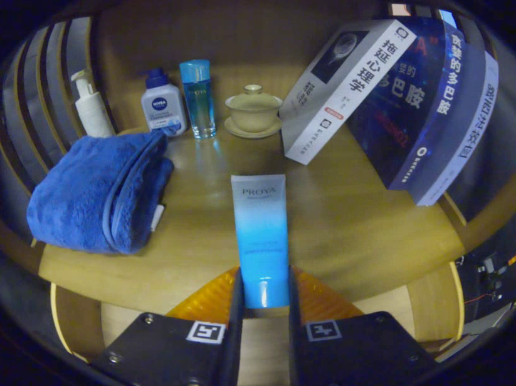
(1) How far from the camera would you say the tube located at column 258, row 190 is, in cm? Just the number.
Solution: 13.5
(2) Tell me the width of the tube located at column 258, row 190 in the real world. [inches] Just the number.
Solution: 1.3
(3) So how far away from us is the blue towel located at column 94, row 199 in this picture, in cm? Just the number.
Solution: 13.0
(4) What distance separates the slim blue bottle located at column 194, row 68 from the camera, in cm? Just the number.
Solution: 19.9
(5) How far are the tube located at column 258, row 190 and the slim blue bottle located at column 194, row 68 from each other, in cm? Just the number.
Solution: 20.7
